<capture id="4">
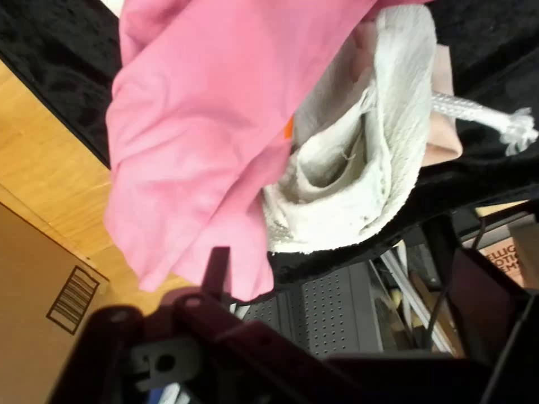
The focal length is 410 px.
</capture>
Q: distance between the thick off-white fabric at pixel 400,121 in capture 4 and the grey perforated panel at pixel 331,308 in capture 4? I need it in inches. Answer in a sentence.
The grey perforated panel at pixel 331,308 in capture 4 lies at a distance from the thick off-white fabric at pixel 400,121 in capture 4 of about 40.7 inches.
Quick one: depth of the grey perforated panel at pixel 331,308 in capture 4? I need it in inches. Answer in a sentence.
The distance from the camera to the grey perforated panel at pixel 331,308 in capture 4 is 49.1 inches.
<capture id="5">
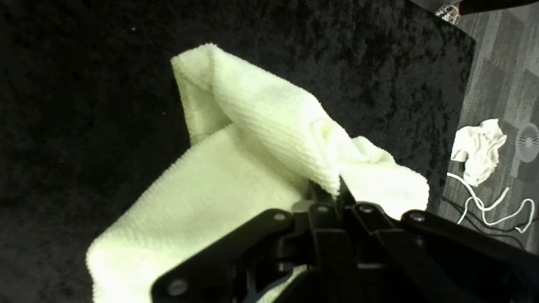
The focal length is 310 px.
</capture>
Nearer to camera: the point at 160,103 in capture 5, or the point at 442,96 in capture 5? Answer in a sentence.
Weighing the point at 160,103 in capture 5 against the point at 442,96 in capture 5 for camera distance, the nearer is the point at 160,103 in capture 5.
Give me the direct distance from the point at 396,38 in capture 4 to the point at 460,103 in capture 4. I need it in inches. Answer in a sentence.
The vector from the point at 396,38 in capture 4 to the point at 460,103 in capture 4 has a length of 2.8 inches.
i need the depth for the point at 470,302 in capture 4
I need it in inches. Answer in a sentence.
The point at 470,302 in capture 4 appears at a camera distance of 5.7 inches.
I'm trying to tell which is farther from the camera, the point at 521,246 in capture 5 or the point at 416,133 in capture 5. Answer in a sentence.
As for the point at 521,246 in capture 5 and the point at 416,133 in capture 5, the farther away is the point at 521,246 in capture 5.
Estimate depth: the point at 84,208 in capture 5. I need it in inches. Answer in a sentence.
The point at 84,208 in capture 5 lies at roughly 6.6 inches from the camera.
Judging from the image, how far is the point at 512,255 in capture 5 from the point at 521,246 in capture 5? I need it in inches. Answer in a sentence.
The Euclidean distance from the point at 512,255 in capture 5 to the point at 521,246 in capture 5 measures 98.8 inches.
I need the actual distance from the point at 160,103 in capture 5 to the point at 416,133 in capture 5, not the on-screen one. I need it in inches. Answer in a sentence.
The 3D distance between the point at 160,103 in capture 5 and the point at 416,133 in capture 5 comes to 7.8 inches.
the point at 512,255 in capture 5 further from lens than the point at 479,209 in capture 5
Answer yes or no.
No
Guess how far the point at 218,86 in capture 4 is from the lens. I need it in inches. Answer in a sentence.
The range from the camera to the point at 218,86 in capture 4 is 8.4 inches.
